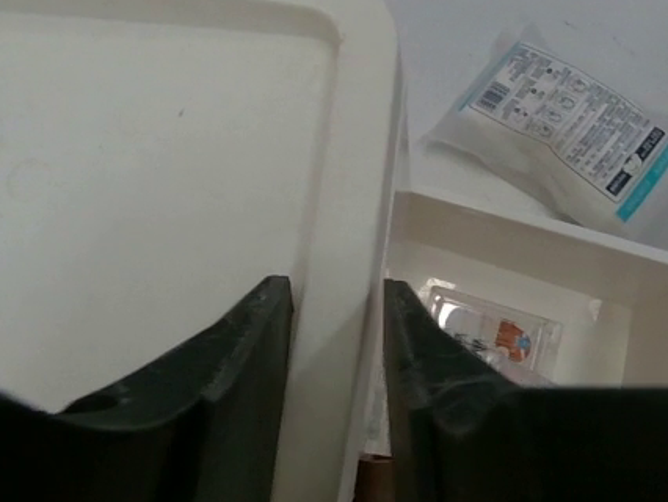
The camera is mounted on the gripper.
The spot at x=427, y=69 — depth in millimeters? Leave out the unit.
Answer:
431
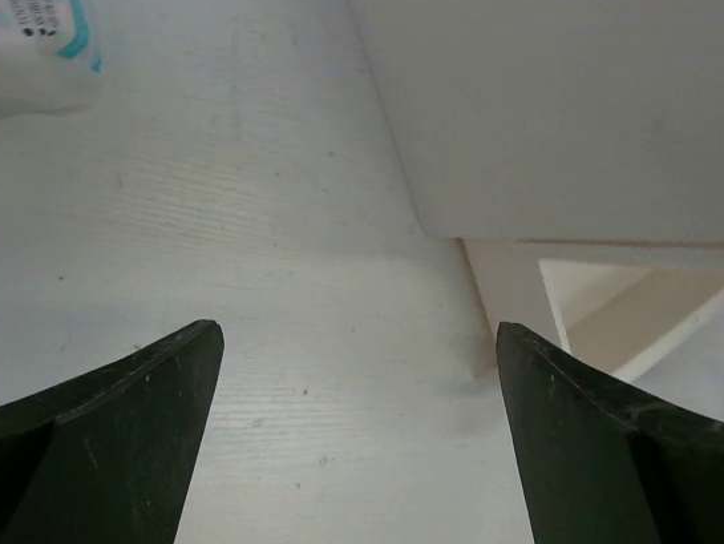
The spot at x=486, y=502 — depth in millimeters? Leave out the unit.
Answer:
373
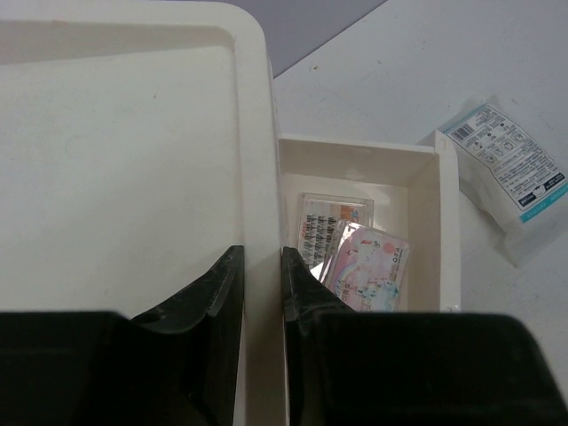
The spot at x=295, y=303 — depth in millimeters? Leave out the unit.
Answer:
86
